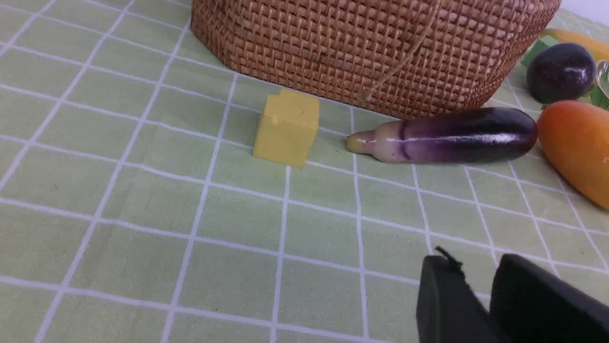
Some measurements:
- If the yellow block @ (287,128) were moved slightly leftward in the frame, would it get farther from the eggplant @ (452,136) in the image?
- Yes.
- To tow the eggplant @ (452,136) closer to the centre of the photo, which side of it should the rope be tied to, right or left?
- Left.
